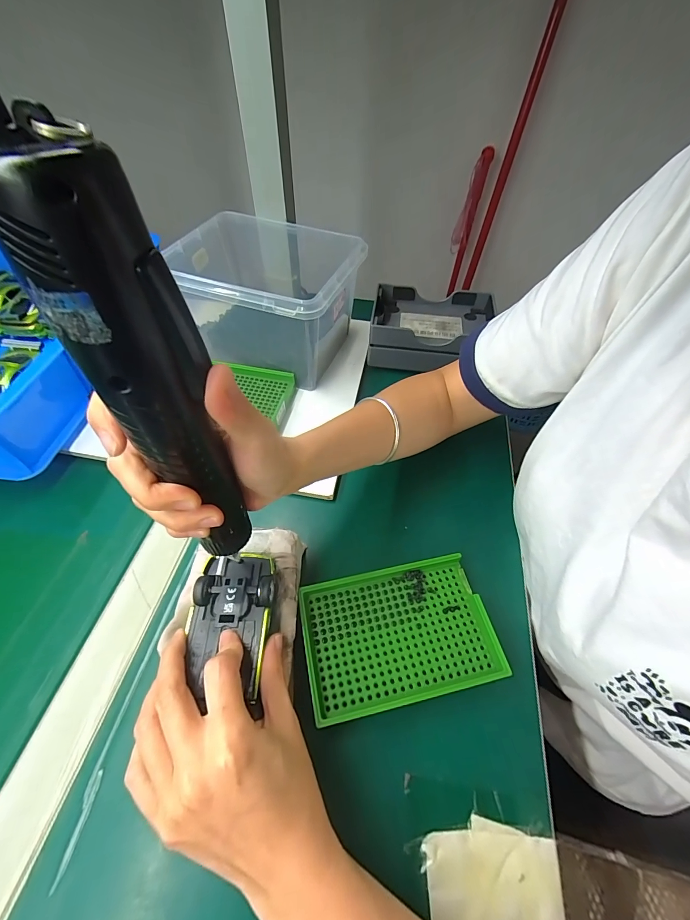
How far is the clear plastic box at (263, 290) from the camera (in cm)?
43.6
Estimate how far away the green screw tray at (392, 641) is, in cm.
27.2
